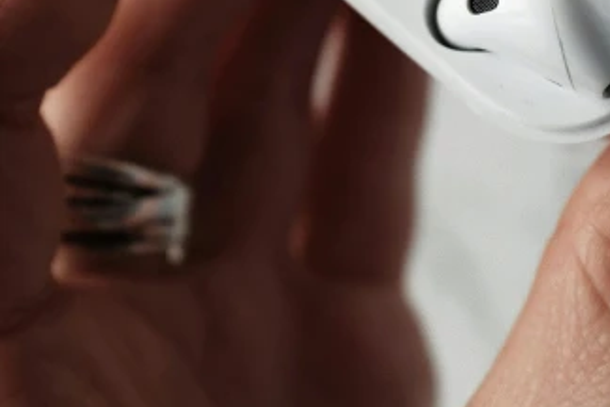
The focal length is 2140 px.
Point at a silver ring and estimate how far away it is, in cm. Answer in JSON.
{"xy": [125, 210], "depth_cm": 25.1}
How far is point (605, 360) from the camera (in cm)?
19.6
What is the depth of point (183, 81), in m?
0.256
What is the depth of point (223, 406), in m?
0.252
